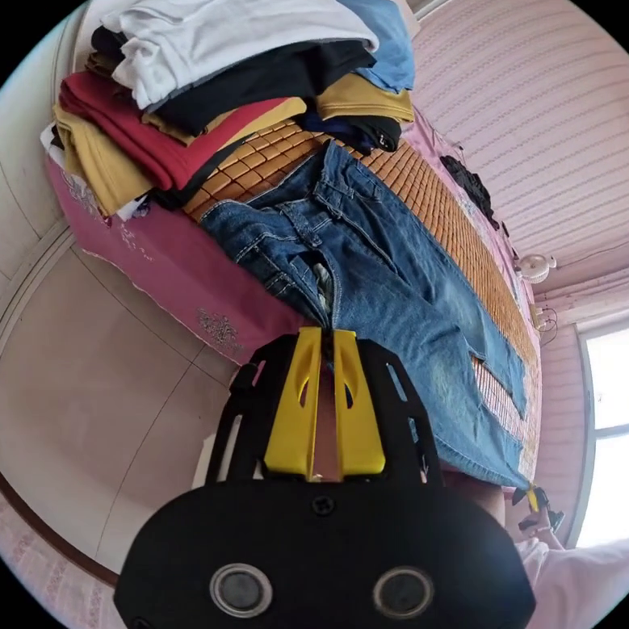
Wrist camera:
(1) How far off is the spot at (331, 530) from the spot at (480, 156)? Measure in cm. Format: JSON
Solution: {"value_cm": 245.7}
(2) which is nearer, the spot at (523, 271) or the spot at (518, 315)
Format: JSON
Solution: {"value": "spot at (518, 315)"}
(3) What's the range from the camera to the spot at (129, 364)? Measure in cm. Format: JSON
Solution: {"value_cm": 61.2}
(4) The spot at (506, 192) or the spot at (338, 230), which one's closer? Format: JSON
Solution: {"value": "spot at (338, 230)"}
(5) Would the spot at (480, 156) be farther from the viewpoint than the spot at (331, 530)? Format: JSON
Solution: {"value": true}
